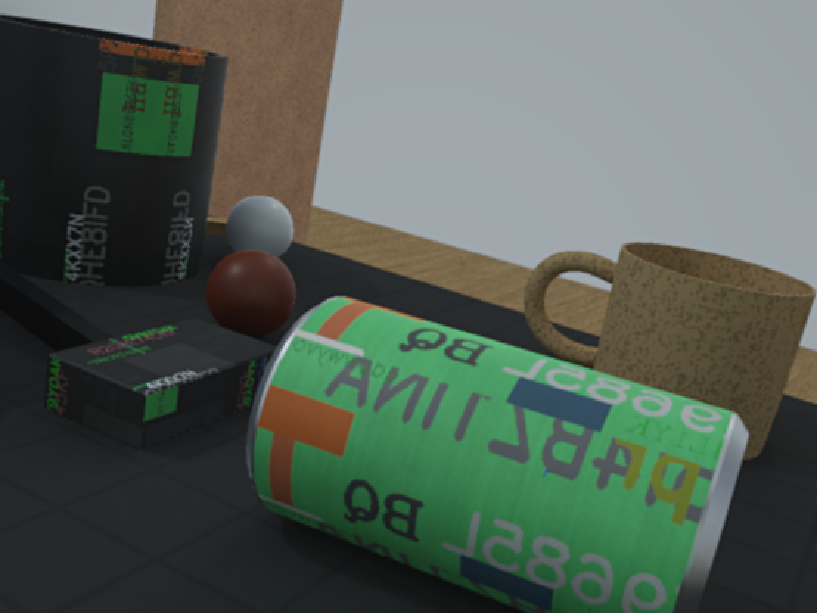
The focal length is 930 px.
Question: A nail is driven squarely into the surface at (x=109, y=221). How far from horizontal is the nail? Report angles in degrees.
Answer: 1°

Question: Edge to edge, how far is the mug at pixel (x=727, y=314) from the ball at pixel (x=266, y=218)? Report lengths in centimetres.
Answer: 17.2cm

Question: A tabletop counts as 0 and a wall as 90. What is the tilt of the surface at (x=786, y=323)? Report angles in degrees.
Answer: 89°

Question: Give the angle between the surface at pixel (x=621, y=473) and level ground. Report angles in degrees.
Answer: 51°

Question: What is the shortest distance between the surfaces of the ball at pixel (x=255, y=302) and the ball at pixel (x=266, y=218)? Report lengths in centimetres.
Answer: 10.4cm

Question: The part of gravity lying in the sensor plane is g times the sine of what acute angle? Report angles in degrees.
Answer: 75°

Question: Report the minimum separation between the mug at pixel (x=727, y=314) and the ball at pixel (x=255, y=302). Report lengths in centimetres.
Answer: 10.6cm

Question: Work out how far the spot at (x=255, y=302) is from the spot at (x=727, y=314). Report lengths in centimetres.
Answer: 19.6cm

